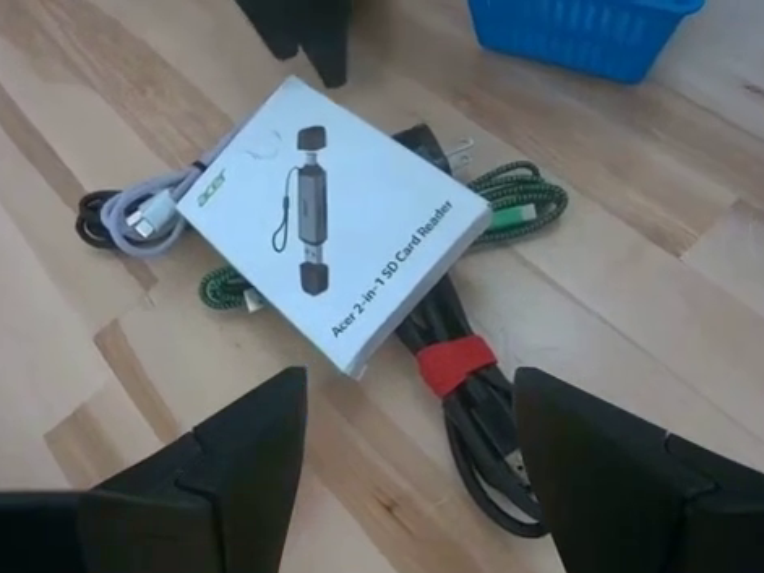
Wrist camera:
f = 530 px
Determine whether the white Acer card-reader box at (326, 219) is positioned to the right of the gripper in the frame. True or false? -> false
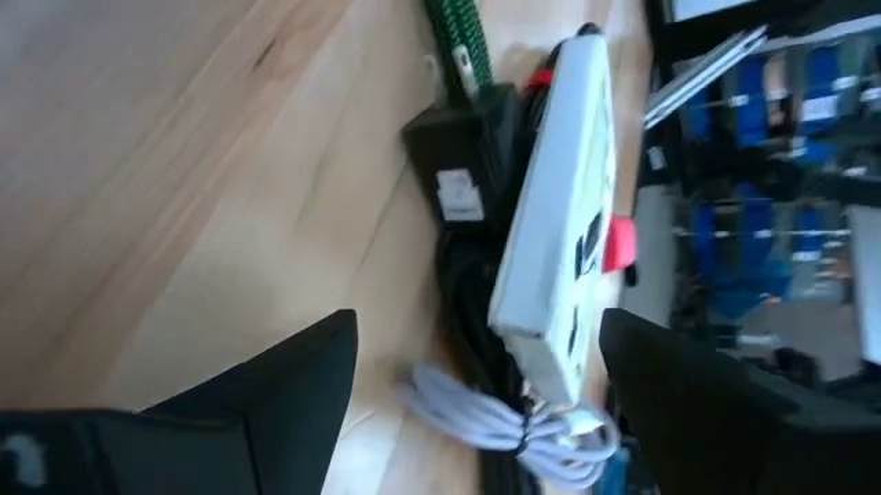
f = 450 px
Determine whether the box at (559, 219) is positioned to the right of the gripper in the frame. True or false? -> true
